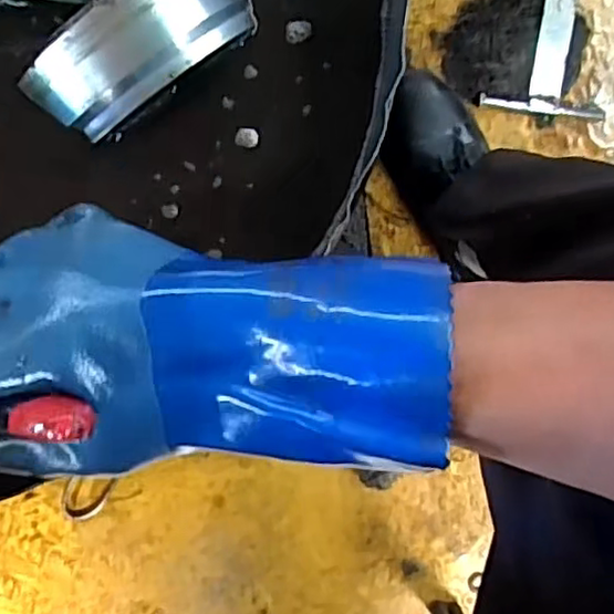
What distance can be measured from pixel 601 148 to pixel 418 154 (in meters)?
0.236

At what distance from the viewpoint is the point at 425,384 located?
25.2 cm

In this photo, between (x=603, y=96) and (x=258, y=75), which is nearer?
(x=258, y=75)

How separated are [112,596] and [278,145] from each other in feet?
1.885

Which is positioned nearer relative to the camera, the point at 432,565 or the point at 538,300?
the point at 538,300

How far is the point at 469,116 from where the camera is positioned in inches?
30.17

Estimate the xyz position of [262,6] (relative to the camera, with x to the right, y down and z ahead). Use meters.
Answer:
(-0.026, -0.178, 0.425)

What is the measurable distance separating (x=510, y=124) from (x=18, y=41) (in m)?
0.561

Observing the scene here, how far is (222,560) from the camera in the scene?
0.793 metres

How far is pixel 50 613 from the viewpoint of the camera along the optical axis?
0.775m

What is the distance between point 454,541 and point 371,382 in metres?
0.621

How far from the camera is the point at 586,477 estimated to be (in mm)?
262

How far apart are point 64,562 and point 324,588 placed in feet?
0.929

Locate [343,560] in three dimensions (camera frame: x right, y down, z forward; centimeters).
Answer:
(4.1, 28.4, 80.4)

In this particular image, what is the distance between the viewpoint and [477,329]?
0.855 feet

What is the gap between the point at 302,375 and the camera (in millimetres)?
265

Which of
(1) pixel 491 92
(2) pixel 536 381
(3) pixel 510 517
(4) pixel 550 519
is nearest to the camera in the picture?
(2) pixel 536 381

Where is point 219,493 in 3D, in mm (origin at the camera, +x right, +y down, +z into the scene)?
(-95, 204, 787)

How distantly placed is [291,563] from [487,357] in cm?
61.3

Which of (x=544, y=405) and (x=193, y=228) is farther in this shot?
(x=193, y=228)

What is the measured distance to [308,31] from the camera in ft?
1.401

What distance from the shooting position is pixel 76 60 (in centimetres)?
39.4

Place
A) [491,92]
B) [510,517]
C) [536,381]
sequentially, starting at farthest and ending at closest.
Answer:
[491,92]
[510,517]
[536,381]
